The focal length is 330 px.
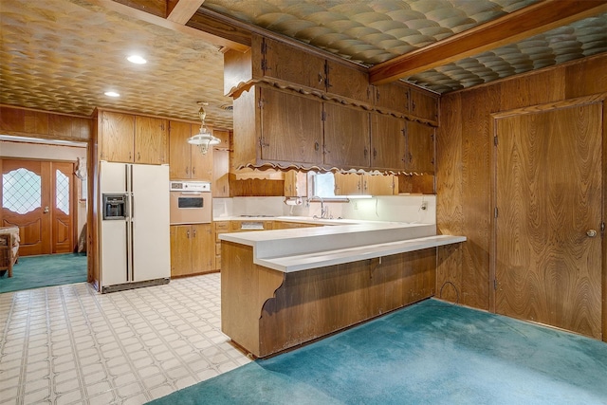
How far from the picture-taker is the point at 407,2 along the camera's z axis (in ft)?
7.18

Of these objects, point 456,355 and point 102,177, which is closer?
point 456,355

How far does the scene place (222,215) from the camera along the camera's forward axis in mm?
6547

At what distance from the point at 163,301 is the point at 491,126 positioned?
4.48 m

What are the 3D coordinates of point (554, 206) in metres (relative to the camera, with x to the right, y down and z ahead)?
(2.48, 0.04, 3.29)

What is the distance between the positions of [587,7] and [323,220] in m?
3.75

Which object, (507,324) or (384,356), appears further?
(507,324)

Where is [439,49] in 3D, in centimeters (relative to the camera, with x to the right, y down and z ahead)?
(114, -128, 279)

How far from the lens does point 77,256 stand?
7.70m

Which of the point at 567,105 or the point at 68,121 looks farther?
the point at 68,121

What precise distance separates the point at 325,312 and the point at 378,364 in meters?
0.68

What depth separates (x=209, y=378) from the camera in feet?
7.91

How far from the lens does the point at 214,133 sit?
20.4 feet

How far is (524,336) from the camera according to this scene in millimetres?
3121

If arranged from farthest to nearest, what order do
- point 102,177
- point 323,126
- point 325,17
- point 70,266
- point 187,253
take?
1. point 70,266
2. point 187,253
3. point 102,177
4. point 323,126
5. point 325,17

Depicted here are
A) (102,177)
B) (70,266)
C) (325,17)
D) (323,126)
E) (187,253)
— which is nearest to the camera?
(325,17)

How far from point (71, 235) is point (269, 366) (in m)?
7.86

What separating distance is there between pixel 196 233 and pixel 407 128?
3.76 m

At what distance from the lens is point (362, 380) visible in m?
2.36

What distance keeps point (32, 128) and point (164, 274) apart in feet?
9.09

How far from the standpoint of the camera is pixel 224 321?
10.3 ft

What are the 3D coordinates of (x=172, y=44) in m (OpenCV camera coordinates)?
(-1.11, -1.33, 2.80)

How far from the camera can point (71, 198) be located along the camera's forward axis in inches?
323
